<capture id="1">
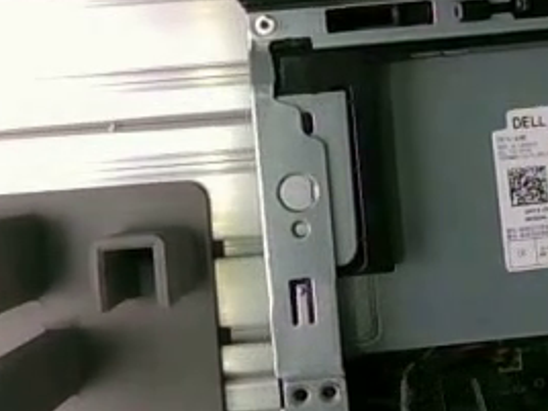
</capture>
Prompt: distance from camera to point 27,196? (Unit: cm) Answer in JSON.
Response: {"answer_cm": 38.7}

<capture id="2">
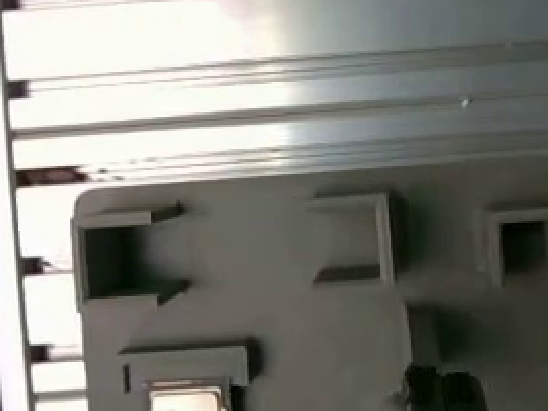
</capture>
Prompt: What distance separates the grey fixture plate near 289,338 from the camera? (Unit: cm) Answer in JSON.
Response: {"answer_cm": 36.6}

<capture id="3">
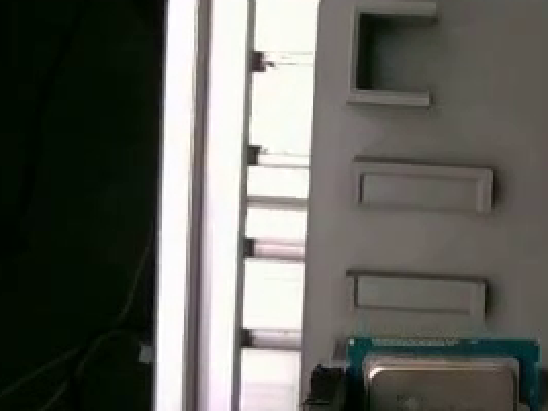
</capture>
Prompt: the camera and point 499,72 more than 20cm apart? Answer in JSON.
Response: {"answer": true}

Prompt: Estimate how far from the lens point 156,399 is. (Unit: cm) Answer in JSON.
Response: {"answer_cm": 37.0}

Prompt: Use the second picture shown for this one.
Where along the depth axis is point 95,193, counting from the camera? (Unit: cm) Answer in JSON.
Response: {"answer_cm": 38.0}

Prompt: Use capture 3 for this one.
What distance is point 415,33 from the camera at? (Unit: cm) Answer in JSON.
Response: {"answer_cm": 32.7}

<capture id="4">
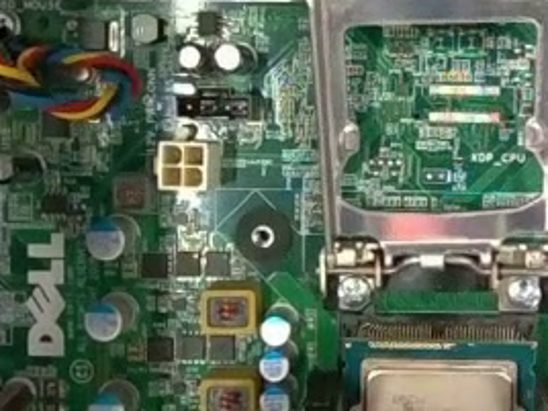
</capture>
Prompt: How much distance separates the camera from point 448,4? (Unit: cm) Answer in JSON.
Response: {"answer_cm": 14.2}

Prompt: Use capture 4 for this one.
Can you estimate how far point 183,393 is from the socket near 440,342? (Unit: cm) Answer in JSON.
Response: {"answer_cm": 5.8}

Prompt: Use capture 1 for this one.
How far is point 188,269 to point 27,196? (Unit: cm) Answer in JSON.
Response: {"answer_cm": 8.2}

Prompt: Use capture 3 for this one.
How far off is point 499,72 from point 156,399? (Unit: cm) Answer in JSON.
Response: {"answer_cm": 20.4}

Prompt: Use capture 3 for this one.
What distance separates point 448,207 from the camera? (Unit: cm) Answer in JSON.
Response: {"answer_cm": 32.6}

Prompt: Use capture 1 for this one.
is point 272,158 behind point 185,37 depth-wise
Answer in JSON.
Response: {"answer": false}

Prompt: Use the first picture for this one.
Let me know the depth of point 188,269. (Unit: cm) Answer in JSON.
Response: {"answer_cm": 36.9}

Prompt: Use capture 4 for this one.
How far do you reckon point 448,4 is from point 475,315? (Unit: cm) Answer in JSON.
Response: {"answer_cm": 6.6}

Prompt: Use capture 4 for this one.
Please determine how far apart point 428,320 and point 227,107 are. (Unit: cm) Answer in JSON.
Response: {"answer_cm": 6.0}

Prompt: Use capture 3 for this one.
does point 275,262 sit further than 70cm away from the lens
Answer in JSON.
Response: {"answer": false}

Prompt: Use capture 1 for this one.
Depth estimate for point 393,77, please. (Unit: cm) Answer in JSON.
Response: {"answer_cm": 20.7}

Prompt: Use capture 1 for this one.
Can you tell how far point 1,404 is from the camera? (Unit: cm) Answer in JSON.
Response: {"answer_cm": 30.9}

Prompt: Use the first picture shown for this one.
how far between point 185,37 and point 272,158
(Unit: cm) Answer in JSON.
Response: {"answer_cm": 19.1}

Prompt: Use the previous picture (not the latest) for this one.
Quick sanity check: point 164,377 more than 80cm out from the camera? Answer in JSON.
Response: {"answer": false}

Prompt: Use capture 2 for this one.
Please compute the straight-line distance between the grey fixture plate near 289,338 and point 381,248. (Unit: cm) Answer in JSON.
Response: {"answer_cm": 7.2}

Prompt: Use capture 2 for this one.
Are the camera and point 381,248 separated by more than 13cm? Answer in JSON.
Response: {"answer": true}

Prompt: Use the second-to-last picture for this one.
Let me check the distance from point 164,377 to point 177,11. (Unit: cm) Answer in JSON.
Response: {"answer_cm": 15.7}

